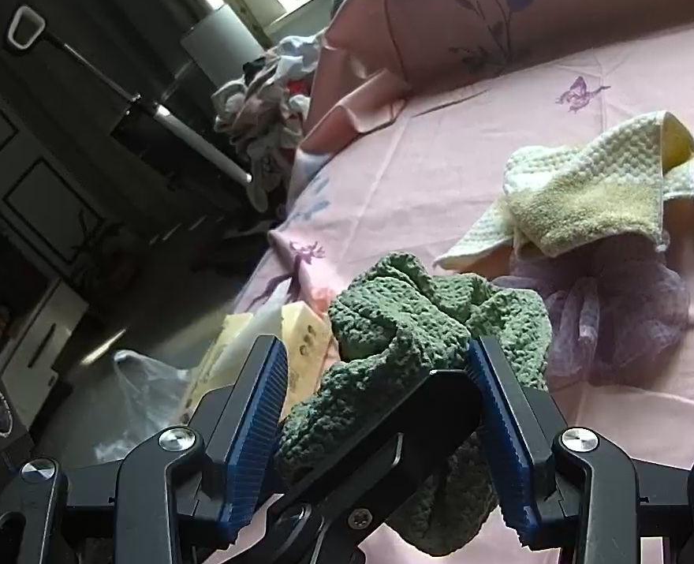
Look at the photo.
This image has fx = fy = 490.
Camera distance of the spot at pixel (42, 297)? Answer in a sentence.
Its depth is about 1.80 m.
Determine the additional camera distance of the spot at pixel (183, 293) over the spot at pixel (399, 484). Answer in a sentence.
It's 1.61 m deeper.
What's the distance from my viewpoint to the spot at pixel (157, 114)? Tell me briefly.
Roughly 1.23 m.
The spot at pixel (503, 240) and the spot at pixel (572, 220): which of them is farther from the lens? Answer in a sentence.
The spot at pixel (503, 240) is the more distant one.
